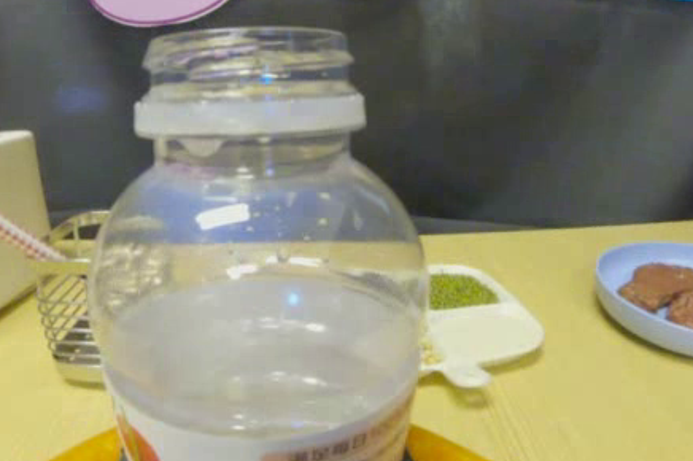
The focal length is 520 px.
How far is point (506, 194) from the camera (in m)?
0.636
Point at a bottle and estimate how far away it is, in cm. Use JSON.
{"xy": [261, 271], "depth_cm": 8.3}
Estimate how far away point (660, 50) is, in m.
0.529
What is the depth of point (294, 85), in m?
0.085
